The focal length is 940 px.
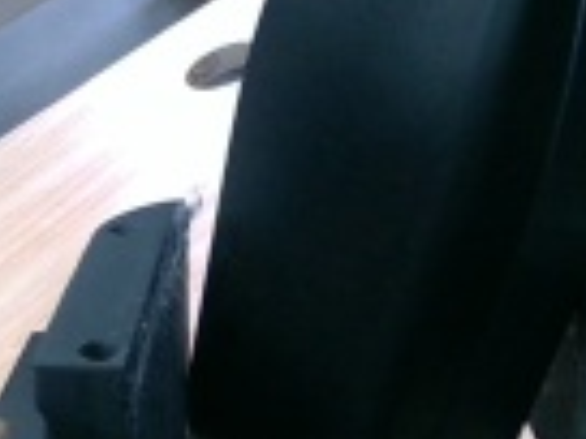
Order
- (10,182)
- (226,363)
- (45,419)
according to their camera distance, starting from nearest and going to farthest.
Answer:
(45,419) < (226,363) < (10,182)

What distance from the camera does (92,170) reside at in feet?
1.67

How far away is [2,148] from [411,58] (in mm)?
518

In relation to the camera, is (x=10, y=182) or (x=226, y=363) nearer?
(x=226, y=363)

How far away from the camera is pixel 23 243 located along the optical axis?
47.6 cm

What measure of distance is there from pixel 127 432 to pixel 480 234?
33 millimetres

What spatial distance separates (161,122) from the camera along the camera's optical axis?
20.68 inches

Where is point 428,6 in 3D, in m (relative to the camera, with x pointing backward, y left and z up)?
(-0.079, -0.011, 0.018)

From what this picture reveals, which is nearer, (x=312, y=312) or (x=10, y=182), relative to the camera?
(x=312, y=312)

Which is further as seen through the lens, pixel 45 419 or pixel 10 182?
pixel 10 182

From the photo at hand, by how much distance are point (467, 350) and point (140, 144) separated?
0.45 meters

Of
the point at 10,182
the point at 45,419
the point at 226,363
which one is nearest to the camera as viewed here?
the point at 45,419

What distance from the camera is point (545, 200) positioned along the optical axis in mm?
78

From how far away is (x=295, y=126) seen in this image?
0.09 metres

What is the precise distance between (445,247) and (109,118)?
49.2 cm

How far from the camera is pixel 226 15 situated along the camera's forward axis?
1.989 feet

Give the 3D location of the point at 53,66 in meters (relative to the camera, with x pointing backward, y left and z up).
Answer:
(-2.058, 0.532, 0.339)

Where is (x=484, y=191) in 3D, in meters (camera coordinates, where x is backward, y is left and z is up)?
(-0.076, -0.015, 0.002)

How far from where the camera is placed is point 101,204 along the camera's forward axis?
0.48 m

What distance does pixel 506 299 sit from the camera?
3.10 inches

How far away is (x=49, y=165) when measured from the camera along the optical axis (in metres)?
0.53
